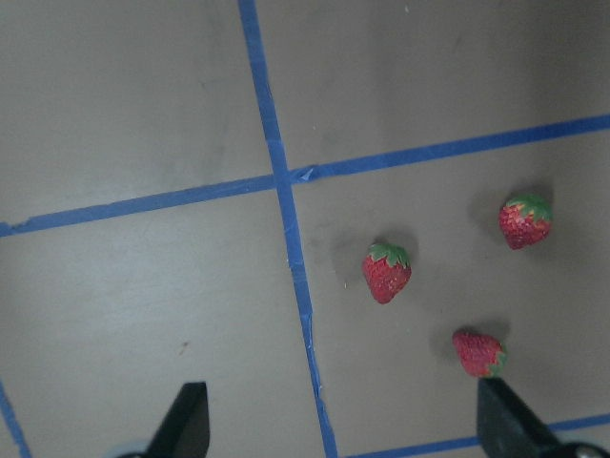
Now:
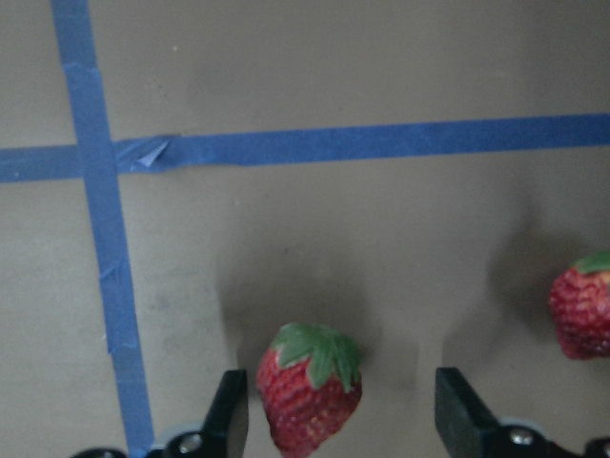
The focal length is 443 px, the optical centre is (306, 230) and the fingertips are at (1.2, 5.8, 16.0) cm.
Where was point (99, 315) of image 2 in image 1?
[284, 250]
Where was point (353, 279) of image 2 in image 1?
[402, 221]
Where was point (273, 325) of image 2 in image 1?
[366, 247]
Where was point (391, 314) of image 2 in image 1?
[421, 236]
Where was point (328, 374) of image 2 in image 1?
[395, 261]
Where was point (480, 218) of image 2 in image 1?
[460, 186]
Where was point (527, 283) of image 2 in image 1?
[487, 214]
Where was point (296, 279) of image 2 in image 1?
[375, 223]
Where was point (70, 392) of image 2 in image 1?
[271, 288]
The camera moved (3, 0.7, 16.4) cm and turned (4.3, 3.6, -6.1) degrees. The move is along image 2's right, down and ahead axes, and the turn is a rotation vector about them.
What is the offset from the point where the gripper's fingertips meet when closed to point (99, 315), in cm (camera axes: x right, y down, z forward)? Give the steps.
In image 1: (284, 250)
Lens distortion: small
With the camera's turn undone = (284, 250) rotated by (-4.3, -3.6, 6.1) degrees = (252, 280)
Parallax in x = 252 - 99 = 153 px
Pixels from centre = 252 - 306 = -54 px
Depth = (focal length · move right - pixels from centre · move ahead) / parallax = (443 · 3 - (-54) · 16.4) / 153 = (1329 - (-885.6)) / 153 = 2214.6 / 153 = 14.5 cm
Right of the camera = (x - centre x) · depth / focal length = (99 - 306) · 14.5 / 443 = -6.8 cm
Down from the camera = (y - centre y) · depth / focal length = (315 - 230) · 14.5 / 443 = 2.8 cm
From the fingertips = (right, down, depth) - fingertips = (-6.8, 2.8, 14.5) - (1.2, 5.8, 16.0) = (-8.0, -3.0, -1.5) cm
Between the fingers? no
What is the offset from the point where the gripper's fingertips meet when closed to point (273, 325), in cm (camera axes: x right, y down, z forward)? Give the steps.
In image 1: (366, 247)
Lens distortion: small
With the camera's turn undone = (366, 247) rotated by (-4.3, -3.6, 6.1) degrees = (334, 285)
Parallax in x = 334 - 273 = 61 px
Pixels from centre = 334 - 306 = 28 px
Depth = (focal length · move right - pixels from centre · move ahead) / parallax = (443 · 3 - 28 · 16.4) / 61 = (1329 - 459.2) / 61 = 869.8 / 61 = 14.3 cm
Right of the camera = (x - centre x) · depth / focal length = (273 - 306) · 14.3 / 443 = -1.1 cm
Down from the camera = (y - centre y) · depth / focal length = (325 - 230) · 14.3 / 443 = 3.1 cm
From the fingertips = (right, down, depth) - fingertips = (-1.1, 3.1, 14.3) - (1.2, 5.8, 16.0) = (-2.3, -2.7, -1.7) cm
Between the fingers? no
